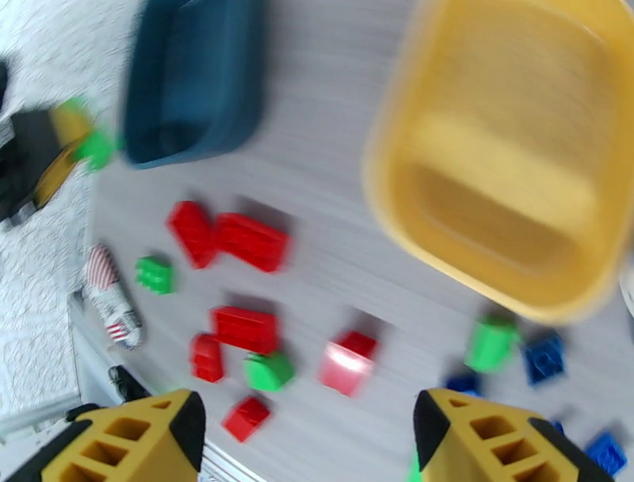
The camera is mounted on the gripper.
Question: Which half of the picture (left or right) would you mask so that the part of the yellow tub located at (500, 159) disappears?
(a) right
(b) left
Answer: a

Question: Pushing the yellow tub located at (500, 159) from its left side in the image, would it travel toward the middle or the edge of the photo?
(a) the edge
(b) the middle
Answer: a

